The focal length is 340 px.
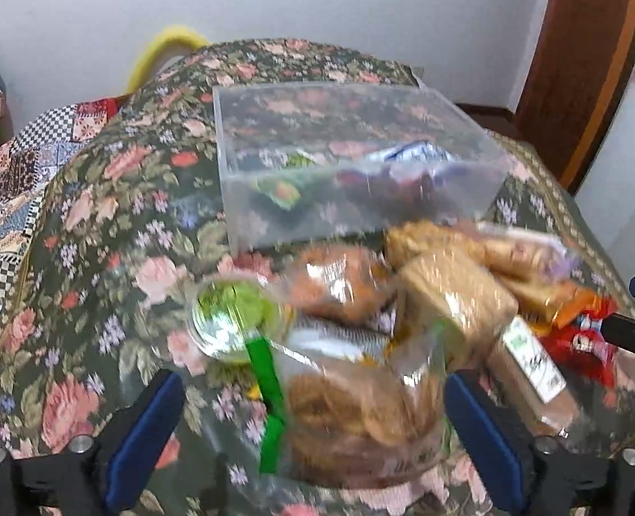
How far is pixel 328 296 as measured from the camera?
7.26 inches

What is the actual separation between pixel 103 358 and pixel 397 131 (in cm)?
37.6

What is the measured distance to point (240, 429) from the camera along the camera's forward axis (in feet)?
0.556

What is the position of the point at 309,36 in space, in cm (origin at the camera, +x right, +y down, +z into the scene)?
(-3.8, -106.0, 138.9)

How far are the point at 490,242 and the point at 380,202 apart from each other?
9.1cm

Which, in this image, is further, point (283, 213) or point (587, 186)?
point (587, 186)

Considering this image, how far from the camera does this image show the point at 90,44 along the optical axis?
1.030 metres

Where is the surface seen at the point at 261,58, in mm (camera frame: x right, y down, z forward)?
(-119, -430, 644)

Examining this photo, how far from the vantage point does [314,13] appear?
1.306m

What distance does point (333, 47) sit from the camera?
0.742 metres

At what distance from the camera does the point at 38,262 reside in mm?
293

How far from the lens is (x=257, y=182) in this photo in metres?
0.210

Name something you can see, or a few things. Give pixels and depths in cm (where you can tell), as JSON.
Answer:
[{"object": "clear plastic box", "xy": [359, 163]}, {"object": "red cartoon packet", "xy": [583, 347], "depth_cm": 17.9}, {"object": "cracker pack", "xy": [454, 297], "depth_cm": 15.5}, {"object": "green-lidded cup", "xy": [231, 319], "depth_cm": 18.2}]

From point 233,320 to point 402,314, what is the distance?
3.79 inches

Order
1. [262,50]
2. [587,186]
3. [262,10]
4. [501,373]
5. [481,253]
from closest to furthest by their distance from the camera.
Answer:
[501,373] < [481,253] < [262,50] < [587,186] < [262,10]

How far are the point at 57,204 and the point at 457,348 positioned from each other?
0.442 meters

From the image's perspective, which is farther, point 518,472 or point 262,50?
point 262,50

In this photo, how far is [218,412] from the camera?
0.175 metres
